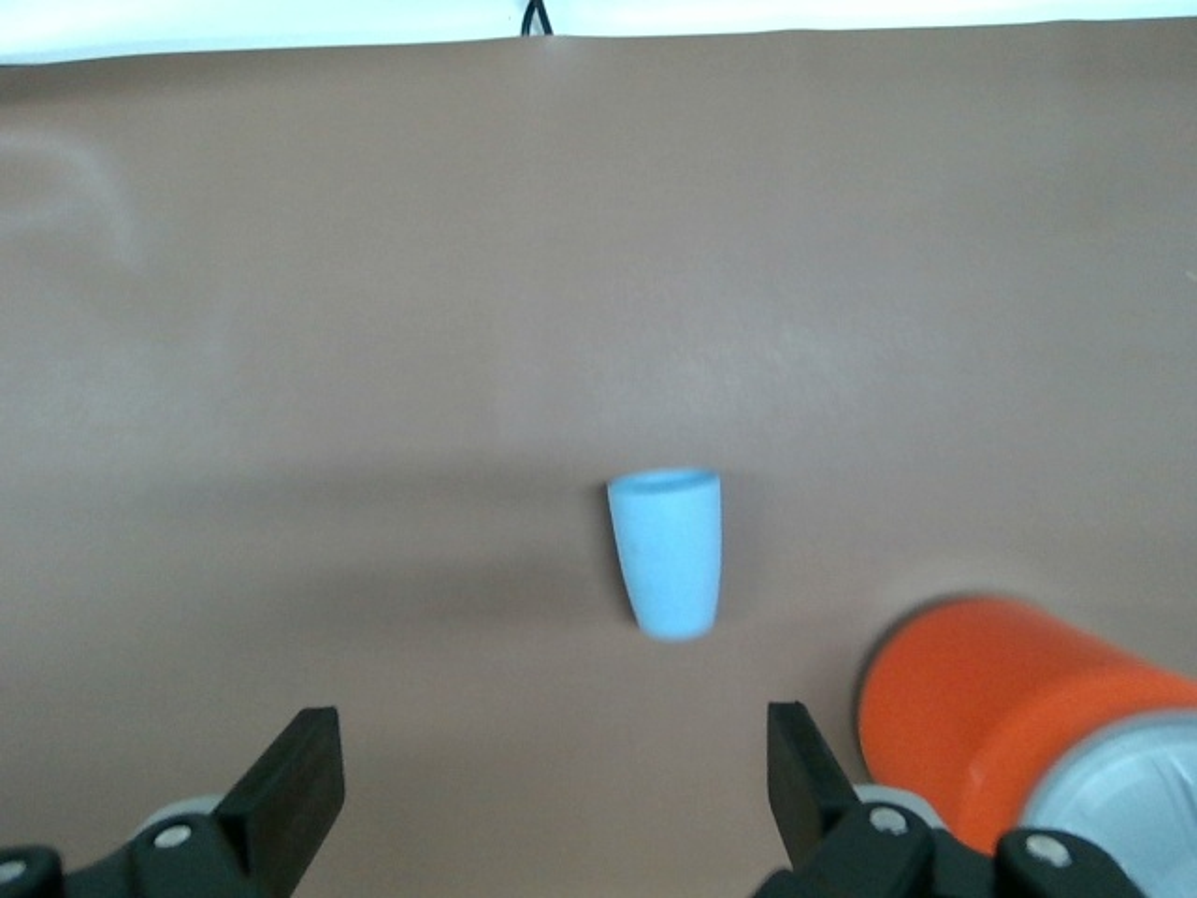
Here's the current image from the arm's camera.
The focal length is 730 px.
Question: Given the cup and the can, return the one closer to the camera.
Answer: can

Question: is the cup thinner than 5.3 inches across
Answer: yes

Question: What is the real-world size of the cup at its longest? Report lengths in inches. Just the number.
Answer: 4.8

